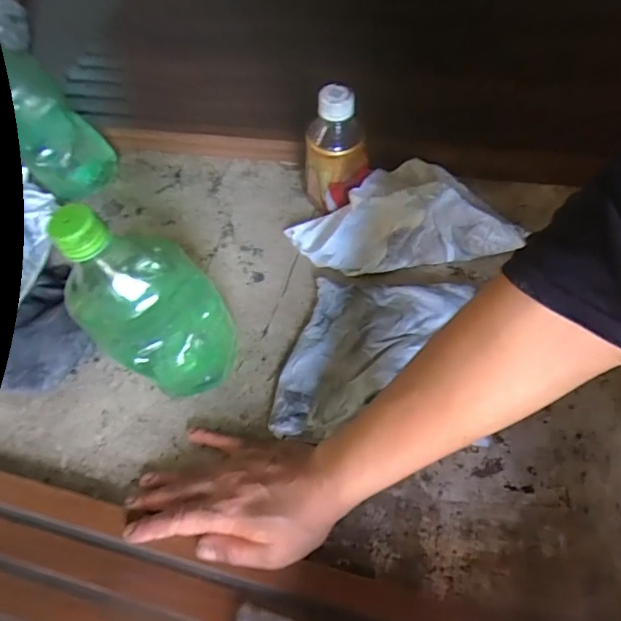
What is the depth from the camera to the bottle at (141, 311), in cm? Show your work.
Edge pixels: (53, 213), (221, 381)
Actual size parallel to the image plane: about 17.9 cm
Size in the image = sqrt((221 - 53)^2 + (381 - 213)^2) = 238 px
Focal length: about 480 px
Depth = focal length * actual size / size in the image = 480 * 17.9 / 238 = 36.1 cm
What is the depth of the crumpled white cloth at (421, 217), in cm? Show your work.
Edge pixels: (284, 234), (489, 206)
Actual size parallel to the image plane: about 20.9 cm
Size in the image = sqrt((489 - 284)^2 + (234 - 206)^2) = 207 px
Depth = focal length * actual size / size in the image = 480 * 20.9 / 207 = 48.5 cm
